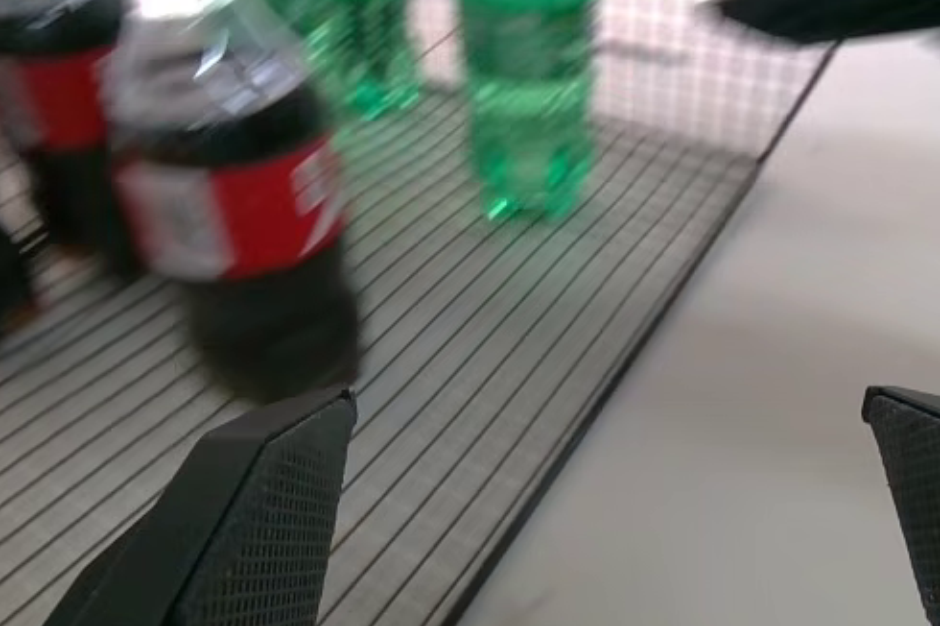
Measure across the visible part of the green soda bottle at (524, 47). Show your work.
Physical size ≈ 5.3 cm
Edges: (465, 47), (591, 47)
Size in the image = 591 - 465 = 126 px
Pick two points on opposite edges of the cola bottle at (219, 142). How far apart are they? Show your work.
Physical size ≈ 5.2 cm
Edges: (134, 155), (329, 126)
Size in the image = sqrt((329 - 134)^2 + (155 - 126)^2) = 197 px
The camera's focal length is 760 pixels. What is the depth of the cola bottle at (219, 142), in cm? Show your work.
Depth = focal length * physical size / size in the image = 760 * 5.2 / 197 = 20.1 cm
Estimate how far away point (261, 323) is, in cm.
23.3
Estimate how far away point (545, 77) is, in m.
0.32
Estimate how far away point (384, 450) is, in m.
0.26
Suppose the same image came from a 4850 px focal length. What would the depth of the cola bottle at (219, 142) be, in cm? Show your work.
Depth = focal length * physical size / size in the image = 4850 * 5.2 / 197 = 128.0 cm
